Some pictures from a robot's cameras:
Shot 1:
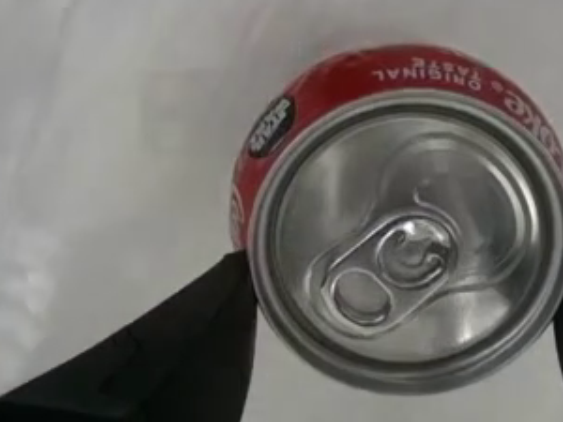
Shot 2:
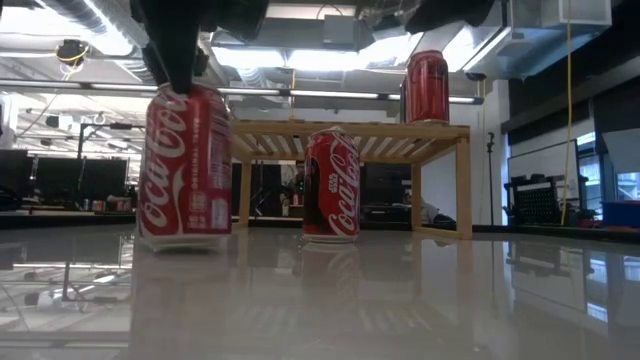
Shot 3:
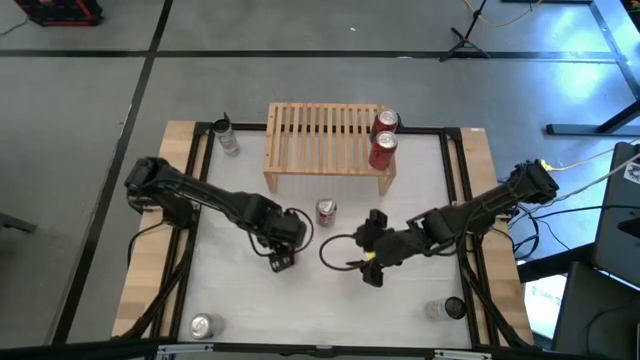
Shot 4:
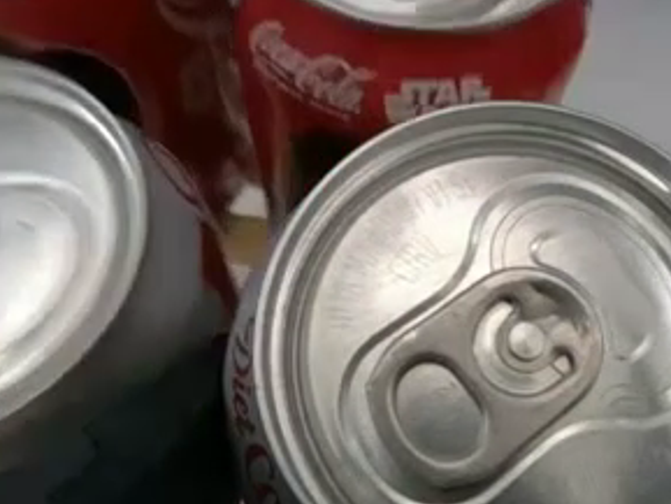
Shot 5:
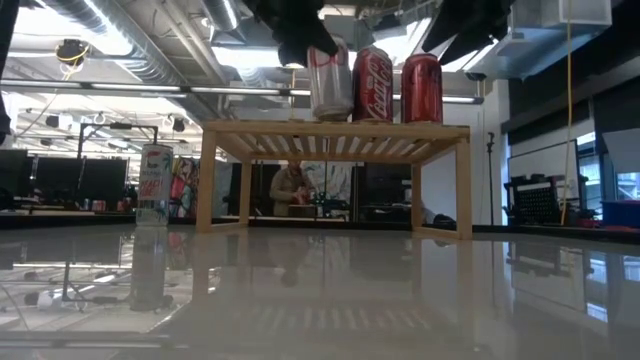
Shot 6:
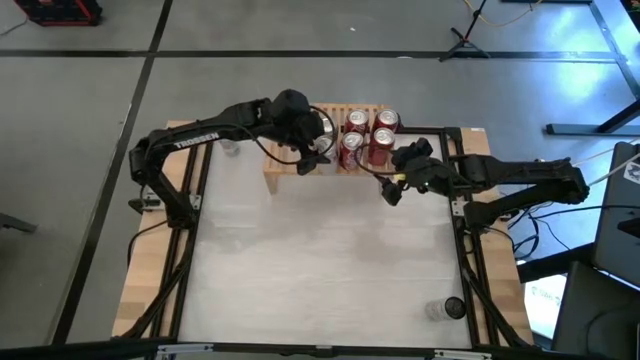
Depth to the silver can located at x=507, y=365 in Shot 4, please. Depth: 7.9 cm.
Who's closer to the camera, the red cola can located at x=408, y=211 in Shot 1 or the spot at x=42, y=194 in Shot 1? The red cola can located at x=408, y=211 in Shot 1 is closest.
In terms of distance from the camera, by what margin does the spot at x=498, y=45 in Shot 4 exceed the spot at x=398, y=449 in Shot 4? Looks like 3.5 cm.
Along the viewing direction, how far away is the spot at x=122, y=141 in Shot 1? Close to 22.0 cm.
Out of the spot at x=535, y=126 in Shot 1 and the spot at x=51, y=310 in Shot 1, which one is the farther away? The spot at x=51, y=310 in Shot 1 is farther.
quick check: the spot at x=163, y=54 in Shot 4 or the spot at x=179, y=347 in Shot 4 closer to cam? The spot at x=179, y=347 in Shot 4, it seems.
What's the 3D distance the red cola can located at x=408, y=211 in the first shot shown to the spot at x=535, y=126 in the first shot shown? I get 2.3 cm.
